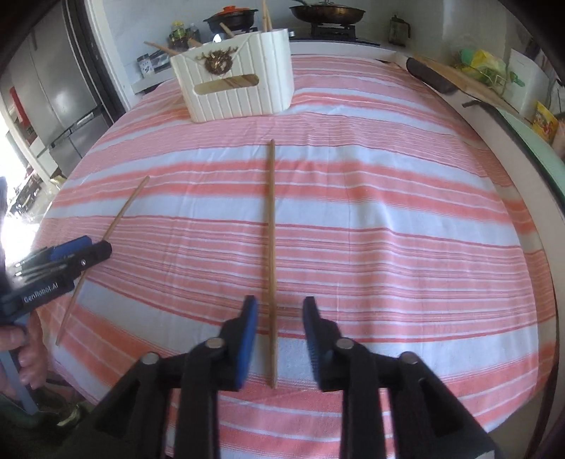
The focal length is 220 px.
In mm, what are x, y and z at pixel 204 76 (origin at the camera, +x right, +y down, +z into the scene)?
(-100, -226, 215)

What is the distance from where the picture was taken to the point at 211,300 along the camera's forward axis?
0.14 m

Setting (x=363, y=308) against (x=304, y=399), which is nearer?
(x=304, y=399)

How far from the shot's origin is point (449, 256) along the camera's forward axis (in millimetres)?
134

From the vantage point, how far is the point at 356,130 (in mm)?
227

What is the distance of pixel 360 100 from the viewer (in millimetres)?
271

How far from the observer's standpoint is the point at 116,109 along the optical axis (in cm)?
60.2

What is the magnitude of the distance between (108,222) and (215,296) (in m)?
0.18

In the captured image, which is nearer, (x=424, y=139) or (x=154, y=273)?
(x=154, y=273)

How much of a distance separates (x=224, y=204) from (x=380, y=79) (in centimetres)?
45.8

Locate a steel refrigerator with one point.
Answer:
(67, 105)

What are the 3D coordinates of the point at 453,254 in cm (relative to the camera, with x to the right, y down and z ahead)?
(14.2, 0.8, 13.4)

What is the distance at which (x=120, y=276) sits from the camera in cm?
15.8

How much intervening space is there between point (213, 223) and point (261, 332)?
0.10 meters

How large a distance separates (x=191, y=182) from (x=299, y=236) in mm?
130

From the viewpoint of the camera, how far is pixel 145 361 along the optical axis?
2.32 inches

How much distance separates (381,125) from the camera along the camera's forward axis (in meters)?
0.23
